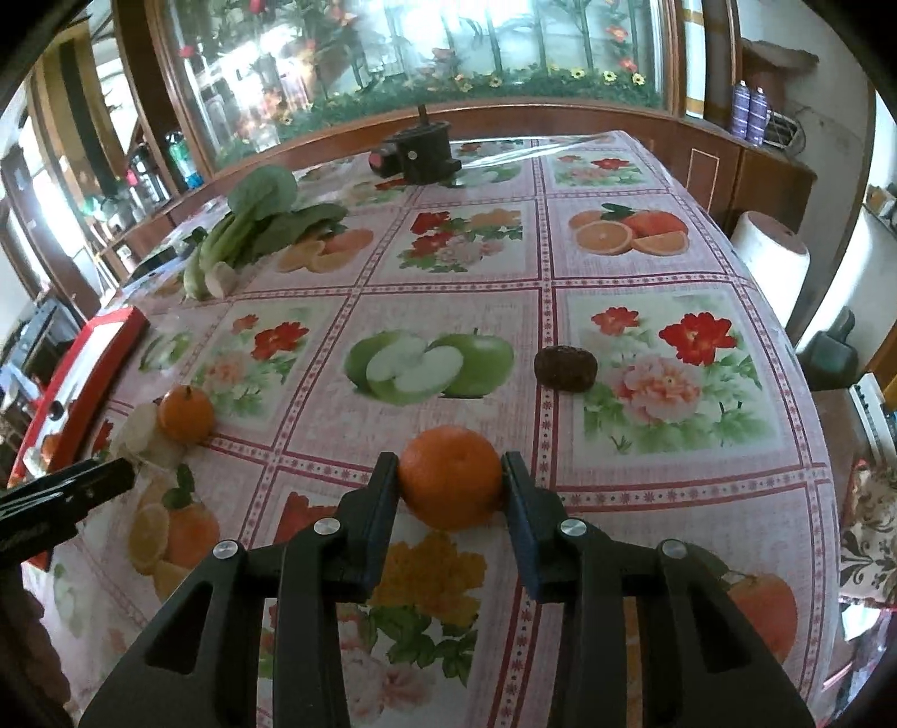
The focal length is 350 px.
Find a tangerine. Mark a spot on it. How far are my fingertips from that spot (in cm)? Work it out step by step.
Where the fingertips would meet: pixel (448, 468), depth: about 12.9 cm
Tangerine: pixel (449, 469), depth: about 10.2 cm
Ahead = object depth - fingertip depth = 10.2 - 12.9 = -2.7 cm
Right of the fingertips: about 0.0 cm
Down from the fingertips: about -0.7 cm
Straight-line distance = sqrt(ahead^2 + right^2 + down^2) = sqrt((-2.7)^2 + 0.0^2 + (-0.7)^2) = 2.8 cm
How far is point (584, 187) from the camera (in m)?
0.253
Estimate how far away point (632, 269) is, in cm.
17.6
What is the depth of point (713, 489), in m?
0.094
